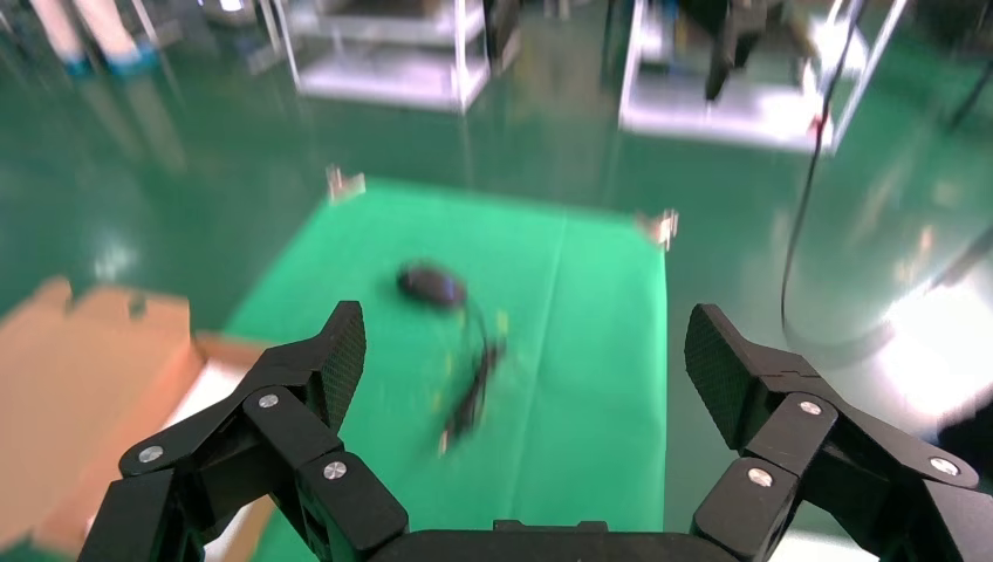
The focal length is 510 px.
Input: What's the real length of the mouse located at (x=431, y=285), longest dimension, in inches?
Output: 4.0 in.
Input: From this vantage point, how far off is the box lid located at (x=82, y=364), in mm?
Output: 608 mm.
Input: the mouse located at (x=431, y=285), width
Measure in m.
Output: 0.057 m.
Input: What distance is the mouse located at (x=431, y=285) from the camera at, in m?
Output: 0.689 m.
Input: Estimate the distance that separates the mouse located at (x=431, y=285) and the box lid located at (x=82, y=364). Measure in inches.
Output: 16.9 in.
